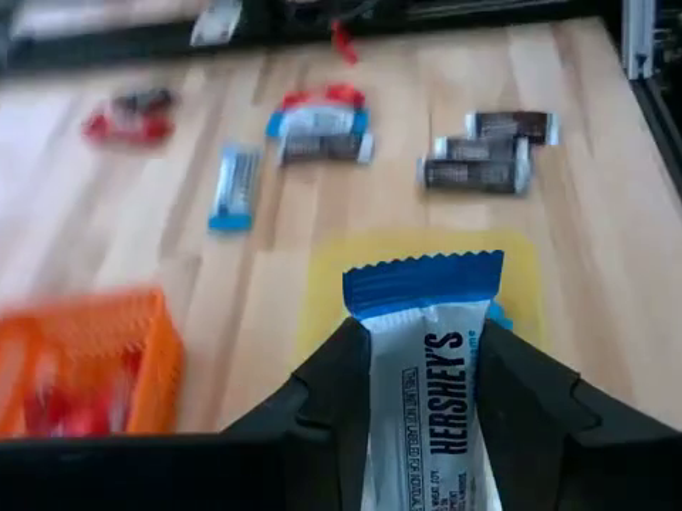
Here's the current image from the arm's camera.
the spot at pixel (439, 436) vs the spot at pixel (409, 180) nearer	the spot at pixel (439, 436)
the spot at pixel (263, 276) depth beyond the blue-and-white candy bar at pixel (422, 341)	25.8 centimetres
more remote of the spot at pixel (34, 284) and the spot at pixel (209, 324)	the spot at pixel (34, 284)
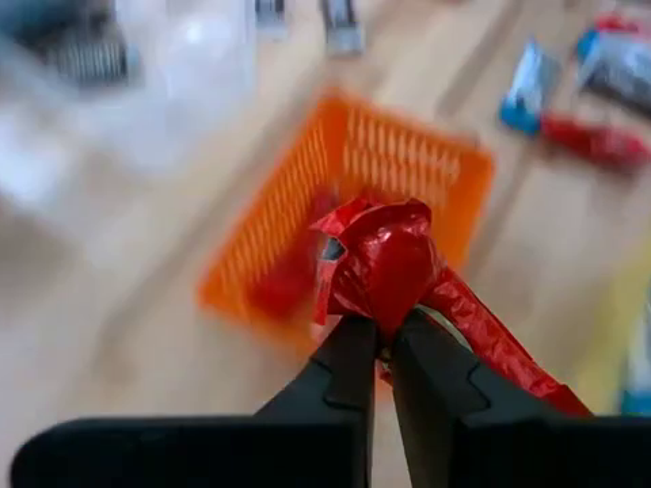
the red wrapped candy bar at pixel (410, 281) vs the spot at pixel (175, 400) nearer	the red wrapped candy bar at pixel (410, 281)
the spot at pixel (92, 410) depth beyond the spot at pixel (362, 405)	18.1 centimetres
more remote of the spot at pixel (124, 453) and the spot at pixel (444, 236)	the spot at pixel (444, 236)
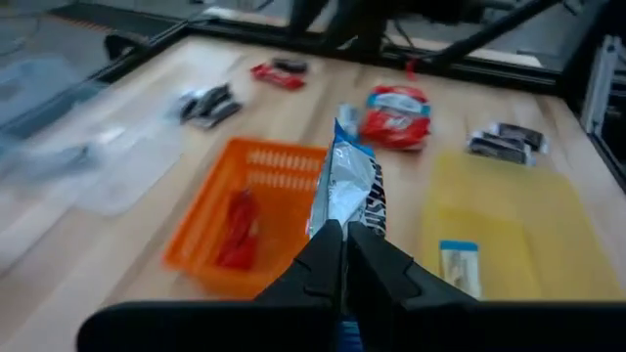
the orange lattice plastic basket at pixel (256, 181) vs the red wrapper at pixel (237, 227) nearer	the red wrapper
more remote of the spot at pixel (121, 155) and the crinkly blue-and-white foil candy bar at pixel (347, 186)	the spot at pixel (121, 155)
